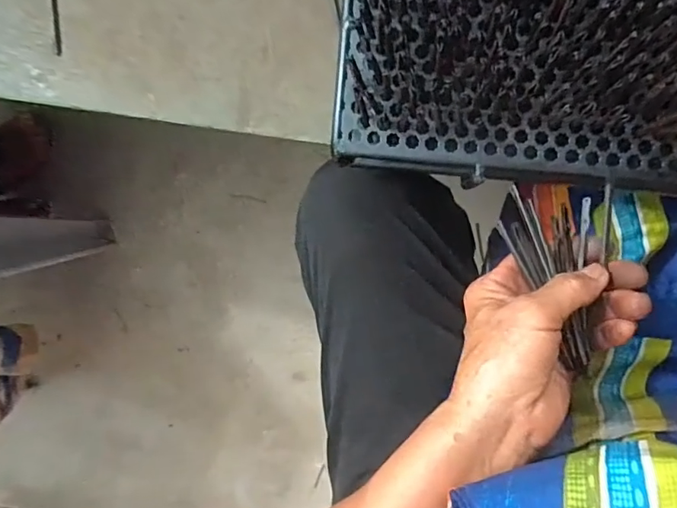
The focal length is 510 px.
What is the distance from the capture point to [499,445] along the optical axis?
0.253 meters

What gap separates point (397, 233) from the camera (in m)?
0.385

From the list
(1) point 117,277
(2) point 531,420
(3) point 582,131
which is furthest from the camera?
(1) point 117,277

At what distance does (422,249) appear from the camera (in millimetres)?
392

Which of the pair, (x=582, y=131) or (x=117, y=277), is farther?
(x=117, y=277)

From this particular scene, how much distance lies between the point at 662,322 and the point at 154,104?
433mm

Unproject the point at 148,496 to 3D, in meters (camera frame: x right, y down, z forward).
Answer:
(-0.411, 0.531, 1.121)

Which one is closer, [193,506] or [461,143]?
[461,143]

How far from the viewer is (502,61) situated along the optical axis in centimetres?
29.9

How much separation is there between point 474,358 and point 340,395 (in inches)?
6.41

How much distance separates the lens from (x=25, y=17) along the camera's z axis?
42.2cm

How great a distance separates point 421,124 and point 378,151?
3.0cm

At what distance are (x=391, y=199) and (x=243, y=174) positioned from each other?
1.984 feet

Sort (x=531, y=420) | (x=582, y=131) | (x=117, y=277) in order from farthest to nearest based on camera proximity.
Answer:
(x=117, y=277), (x=582, y=131), (x=531, y=420)

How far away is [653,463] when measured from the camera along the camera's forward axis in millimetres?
211

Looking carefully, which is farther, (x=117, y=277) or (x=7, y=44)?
(x=117, y=277)

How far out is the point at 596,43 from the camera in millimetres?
287

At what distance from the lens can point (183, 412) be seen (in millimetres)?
1080

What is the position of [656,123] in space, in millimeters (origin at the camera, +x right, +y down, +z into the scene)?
(185, -76, 286)

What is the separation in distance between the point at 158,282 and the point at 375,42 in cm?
82.5

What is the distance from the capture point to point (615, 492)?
0.207 m

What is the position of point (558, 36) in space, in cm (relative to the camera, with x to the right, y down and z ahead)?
(12.7, -12.5, 29.1)

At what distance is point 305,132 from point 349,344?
0.545 feet
